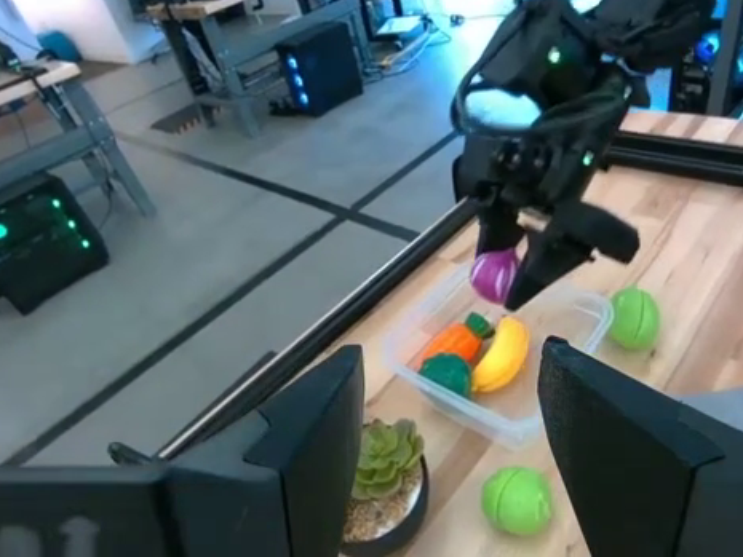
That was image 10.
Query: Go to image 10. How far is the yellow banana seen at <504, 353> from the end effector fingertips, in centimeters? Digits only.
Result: 40.3
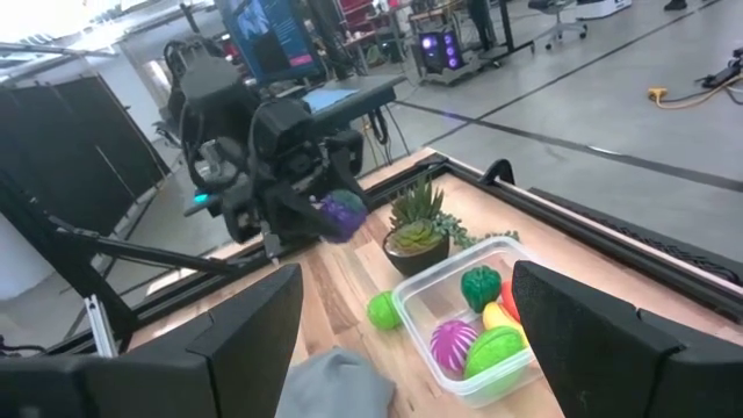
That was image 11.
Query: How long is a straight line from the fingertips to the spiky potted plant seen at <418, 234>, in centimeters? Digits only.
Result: 43.1
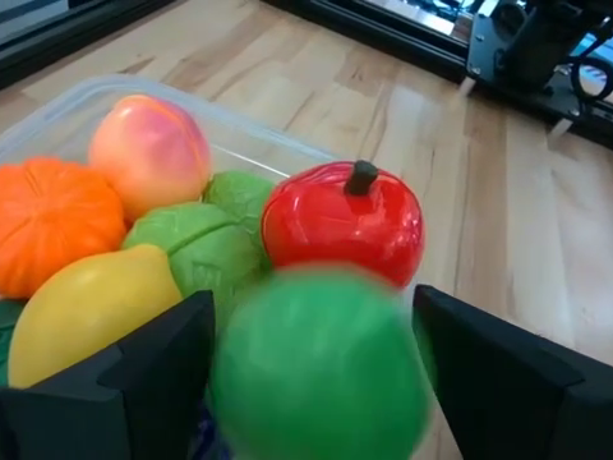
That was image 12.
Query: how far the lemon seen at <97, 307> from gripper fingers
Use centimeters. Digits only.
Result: 5.5
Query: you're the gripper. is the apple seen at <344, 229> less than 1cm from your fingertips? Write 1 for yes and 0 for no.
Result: 0
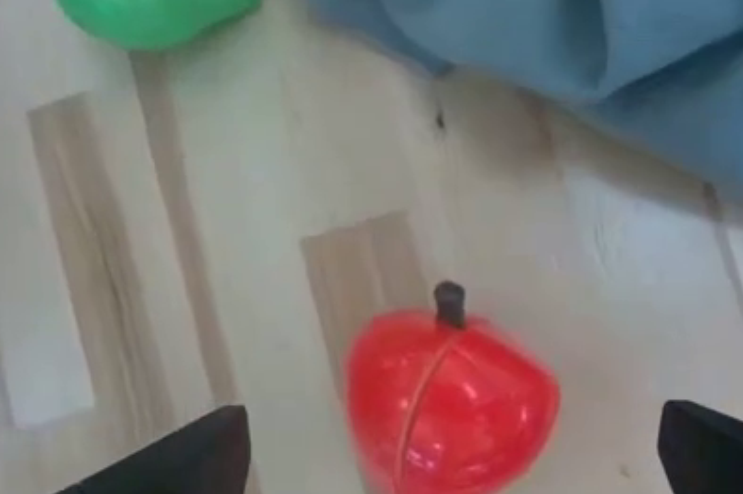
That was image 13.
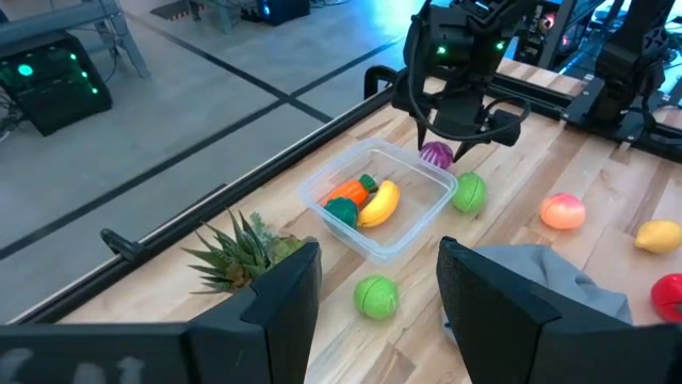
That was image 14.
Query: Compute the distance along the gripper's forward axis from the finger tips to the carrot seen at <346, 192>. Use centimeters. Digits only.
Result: 38.2
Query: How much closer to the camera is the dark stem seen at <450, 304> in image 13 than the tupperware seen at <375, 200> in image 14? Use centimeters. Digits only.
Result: 34.2
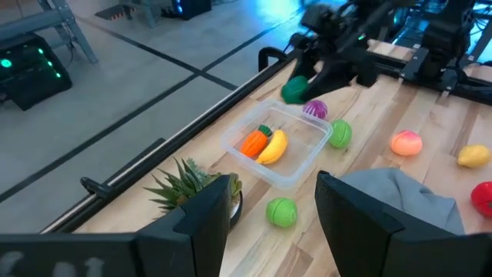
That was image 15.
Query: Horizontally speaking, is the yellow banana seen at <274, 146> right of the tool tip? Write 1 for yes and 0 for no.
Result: 1
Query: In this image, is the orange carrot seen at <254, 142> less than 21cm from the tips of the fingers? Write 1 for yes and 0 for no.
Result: 0
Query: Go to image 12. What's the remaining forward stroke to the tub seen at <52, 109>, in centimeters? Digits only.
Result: 18.8
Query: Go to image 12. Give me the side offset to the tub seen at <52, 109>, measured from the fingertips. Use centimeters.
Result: 15.8 left
